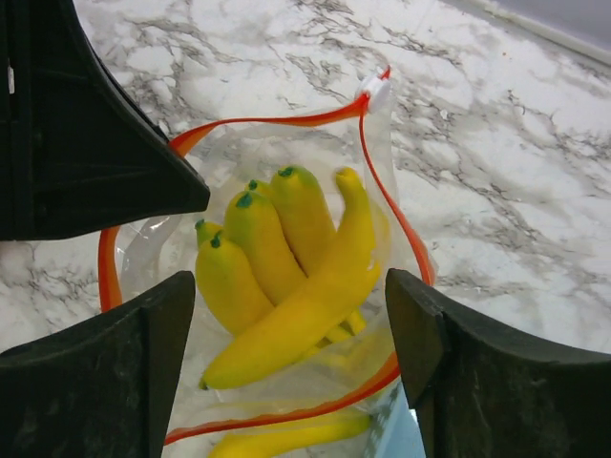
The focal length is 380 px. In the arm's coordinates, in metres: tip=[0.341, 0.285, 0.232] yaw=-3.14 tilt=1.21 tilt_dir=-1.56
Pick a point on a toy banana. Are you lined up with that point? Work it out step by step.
Toy banana: pixel (236, 301)
Spot straight below the gripper: (295, 300)
Offset right in the image ≈ -0.033 m
Offset up in the image ≈ -0.001 m
Image right, in the arm's axes = (cos(yaw), sin(yaw)) = (cos(-3.14), sin(-3.14)) = (-1.000, -0.002)
Image up, in the arm's axes = (-sin(yaw), cos(yaw)) = (0.002, -1.000)
Move = offset right × image right + offset up × image up = -0.033 × (-1.000, -0.002) + (-0.001) × (0.002, -1.000) = (0.033, 0.001) m
New position = tip + move = (0.341, 0.285) + (0.033, 0.001) = (0.374, 0.286) m
Distance to move = √(0.033² + 0.001²) = 0.033 m
Lined up (within 0.02 m)? 0.033 ≥ 0.02, so no
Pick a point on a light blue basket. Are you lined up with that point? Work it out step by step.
Light blue basket: pixel (395, 438)
Spot straight below the gripper: (295, 300)
Offset right in the image ≈ 0.064 m
Offset up in the image ≈ -0.083 m
Image right, in the arm's axes = (cos(yaw), sin(yaw)) = (cos(-3.14), sin(-3.14)) = (-1.000, -0.002)
Image up, in the arm's axes = (-sin(yaw), cos(yaw)) = (0.002, -1.000)
Move = offset right × image right + offset up × image up = 0.064 × (-1.000, -0.002) + (-0.083) × (0.002, -1.000) = (-0.064, 0.083) m
New position = tip + move = (0.341, 0.285) + (-0.064, 0.083) = (0.277, 0.368) m
Distance to move = √((-0.064)² + 0.083²) = 0.105 m
Lined up (within 0.02 m)? 0.105 ≥ 0.02, so no
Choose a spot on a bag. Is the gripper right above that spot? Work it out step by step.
Bag: pixel (242, 150)
Spot straight below the gripper: (295, 300)
Offset right in the image ≈ -0.063 m
Offset up in the image ≈ 0.181 m
Image right, in the arm's axes = (cos(yaw), sin(yaw)) = (cos(-3.14), sin(-3.14)) = (-1.000, -0.002)
Image up, in the arm's axes = (-sin(yaw), cos(yaw)) = (0.002, -1.000)
Move = offset right × image right + offset up × image up = -0.063 × (-1.000, -0.002) + 0.181 × (0.002, -1.000) = (0.063, -0.181) m
New position = tip + move = (0.341, 0.285) + (0.063, -0.181) = (0.404, 0.104) m
Distance to move = √(0.063² + (-0.181)²) = 0.192 m
Lined up (within 0.02 m)? 0.192 ≥ 0.02, so no
